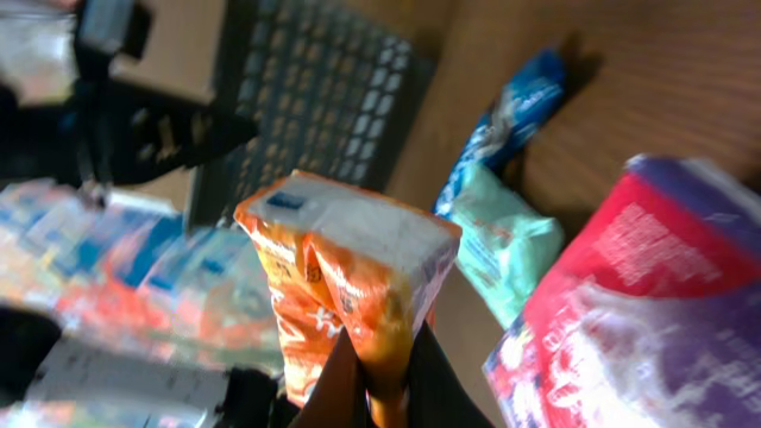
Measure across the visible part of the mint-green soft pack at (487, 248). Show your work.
Real size ≈ 6.6 cm
Opposite edges: (466, 277), (522, 202)
Size in the image = sqrt((522 - 466)^2 + (277 - 202)^2) = 94 px
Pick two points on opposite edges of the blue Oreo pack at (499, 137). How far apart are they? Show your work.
Real size ≈ 3.9 cm
Opposite edges: (479, 120), (516, 151)
Size in the image = sqrt((516 - 479)^2 + (151 - 120)^2) = 48 px
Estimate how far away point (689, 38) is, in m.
0.189
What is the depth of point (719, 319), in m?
0.097
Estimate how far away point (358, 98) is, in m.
0.540
